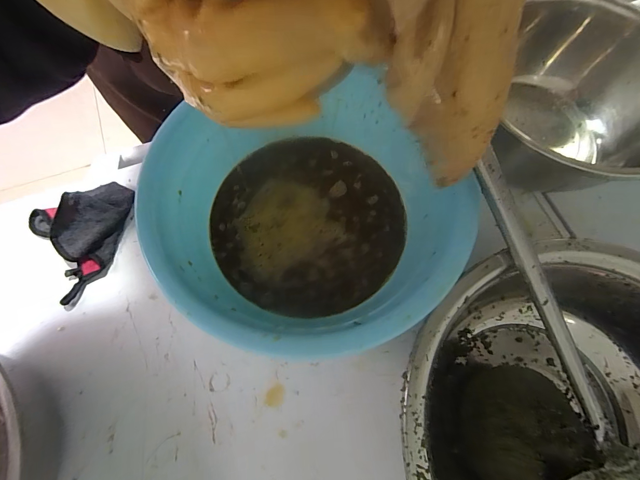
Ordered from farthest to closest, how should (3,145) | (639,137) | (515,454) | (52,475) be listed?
(3,145)
(639,137)
(52,475)
(515,454)

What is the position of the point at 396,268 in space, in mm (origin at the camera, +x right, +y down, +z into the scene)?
(95, 36, 398)

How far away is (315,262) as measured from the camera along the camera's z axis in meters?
0.402

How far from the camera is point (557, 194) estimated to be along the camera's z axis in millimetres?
462

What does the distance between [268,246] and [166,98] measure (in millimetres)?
297

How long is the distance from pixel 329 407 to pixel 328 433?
1.04 inches

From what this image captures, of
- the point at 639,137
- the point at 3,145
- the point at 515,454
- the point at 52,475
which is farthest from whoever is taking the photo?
the point at 3,145

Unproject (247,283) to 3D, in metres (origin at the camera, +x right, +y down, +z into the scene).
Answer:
(-0.091, 0.055, 0.394)

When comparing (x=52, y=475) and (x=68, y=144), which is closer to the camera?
(x=52, y=475)

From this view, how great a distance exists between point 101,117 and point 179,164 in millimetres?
1549

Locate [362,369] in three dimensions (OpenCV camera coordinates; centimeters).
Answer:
(5.2, 15.9, 38.8)

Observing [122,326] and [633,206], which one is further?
[633,206]

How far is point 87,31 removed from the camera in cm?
17.4

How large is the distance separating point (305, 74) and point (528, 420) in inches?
13.70

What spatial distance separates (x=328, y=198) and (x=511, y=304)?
0.265m

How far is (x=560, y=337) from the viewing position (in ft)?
0.947

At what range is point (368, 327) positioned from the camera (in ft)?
0.929

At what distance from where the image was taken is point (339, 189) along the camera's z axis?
1.453 ft

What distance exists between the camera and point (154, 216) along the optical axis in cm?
32.1

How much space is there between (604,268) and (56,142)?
6.419ft

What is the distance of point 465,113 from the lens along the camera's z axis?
0.510 ft

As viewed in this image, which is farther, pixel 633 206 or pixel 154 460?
pixel 633 206

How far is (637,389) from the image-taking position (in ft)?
1.180
